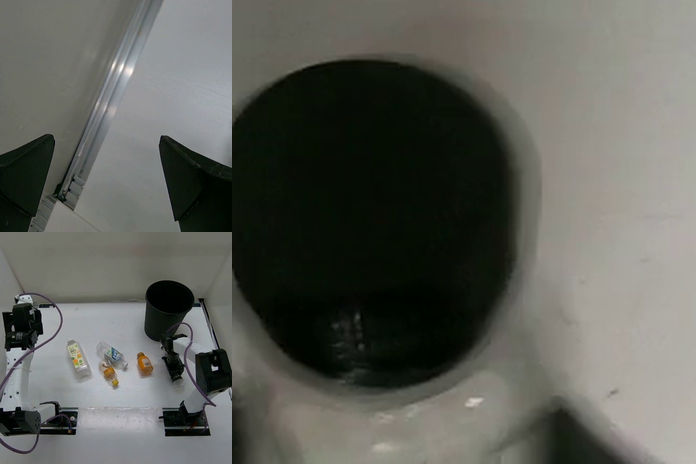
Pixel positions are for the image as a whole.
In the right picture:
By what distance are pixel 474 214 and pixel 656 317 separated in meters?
0.092

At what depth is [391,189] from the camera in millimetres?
121

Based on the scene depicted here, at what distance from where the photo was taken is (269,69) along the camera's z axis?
113 millimetres

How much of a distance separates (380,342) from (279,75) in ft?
0.129

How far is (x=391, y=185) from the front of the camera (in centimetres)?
12.1

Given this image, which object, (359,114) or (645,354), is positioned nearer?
(359,114)

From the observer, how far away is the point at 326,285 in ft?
0.388

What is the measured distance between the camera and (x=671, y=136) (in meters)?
0.146

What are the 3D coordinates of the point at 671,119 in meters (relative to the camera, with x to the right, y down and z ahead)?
(0.035, -0.019, 0.142)

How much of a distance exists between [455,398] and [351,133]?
0.132 ft

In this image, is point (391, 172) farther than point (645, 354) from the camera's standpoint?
No

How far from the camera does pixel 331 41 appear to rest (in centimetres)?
11.2

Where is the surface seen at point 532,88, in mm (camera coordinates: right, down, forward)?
(10, -22, 129)

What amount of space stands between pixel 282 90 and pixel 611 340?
0.396 ft

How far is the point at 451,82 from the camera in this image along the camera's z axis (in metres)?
0.123

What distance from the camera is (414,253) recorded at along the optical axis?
121 millimetres
